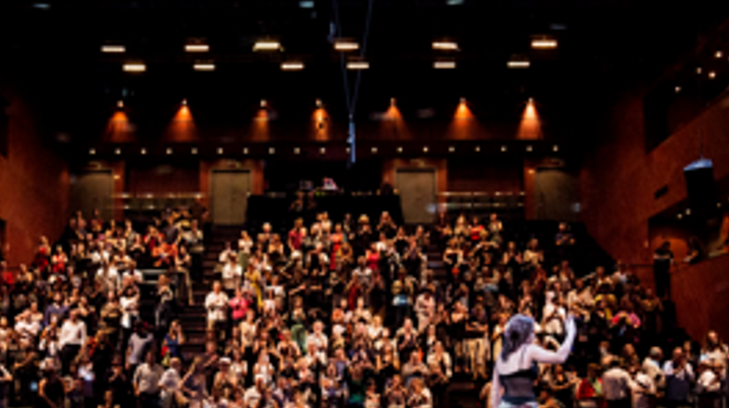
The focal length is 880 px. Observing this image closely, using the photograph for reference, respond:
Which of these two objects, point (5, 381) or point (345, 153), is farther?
point (345, 153)

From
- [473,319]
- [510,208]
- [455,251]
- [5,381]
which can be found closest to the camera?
[5,381]

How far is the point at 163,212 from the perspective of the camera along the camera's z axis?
978 inches

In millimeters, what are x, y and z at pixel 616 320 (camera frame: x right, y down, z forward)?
(4389, 2045, 15659)

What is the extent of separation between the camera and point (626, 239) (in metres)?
23.4

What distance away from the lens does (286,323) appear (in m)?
15.8

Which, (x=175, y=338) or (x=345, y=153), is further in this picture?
(x=345, y=153)

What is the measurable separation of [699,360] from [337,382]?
5.73 meters

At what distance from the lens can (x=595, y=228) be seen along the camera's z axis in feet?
84.8

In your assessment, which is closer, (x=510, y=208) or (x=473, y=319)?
(x=473, y=319)

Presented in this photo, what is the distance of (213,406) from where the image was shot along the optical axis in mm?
13185

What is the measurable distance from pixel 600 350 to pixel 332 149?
46.9ft

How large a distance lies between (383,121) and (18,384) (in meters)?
15.0

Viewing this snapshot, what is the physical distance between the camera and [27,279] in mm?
17484

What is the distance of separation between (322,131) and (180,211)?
6135mm

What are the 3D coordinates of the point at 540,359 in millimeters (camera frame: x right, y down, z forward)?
(1230, 1097, 6265)

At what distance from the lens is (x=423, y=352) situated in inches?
594

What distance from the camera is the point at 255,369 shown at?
45.1ft

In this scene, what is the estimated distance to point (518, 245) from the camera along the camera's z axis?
2059 centimetres

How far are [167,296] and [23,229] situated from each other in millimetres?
8388

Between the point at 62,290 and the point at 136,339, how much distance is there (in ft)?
10.9

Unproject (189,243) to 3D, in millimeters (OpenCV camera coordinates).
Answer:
(-3917, 895, 19541)

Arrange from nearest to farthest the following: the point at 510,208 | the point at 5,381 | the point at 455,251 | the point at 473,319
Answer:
the point at 5,381, the point at 473,319, the point at 455,251, the point at 510,208
